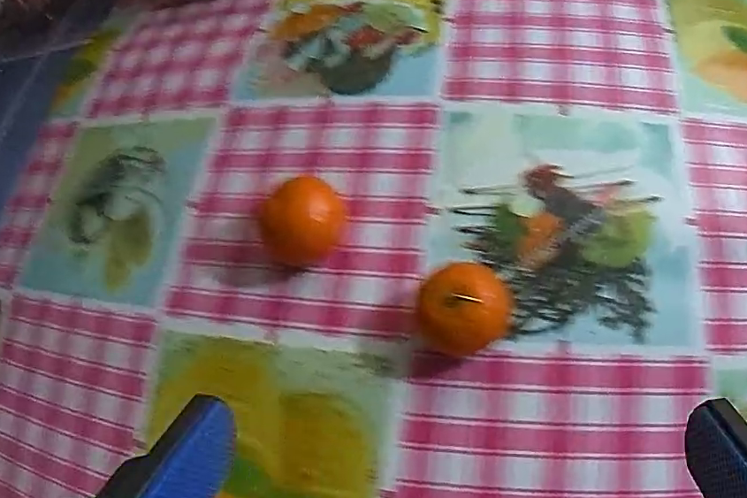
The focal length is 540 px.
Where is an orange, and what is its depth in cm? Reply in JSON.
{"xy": [301, 218], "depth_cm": 21.6}
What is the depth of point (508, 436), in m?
0.20
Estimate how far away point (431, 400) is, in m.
0.21
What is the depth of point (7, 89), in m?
0.34
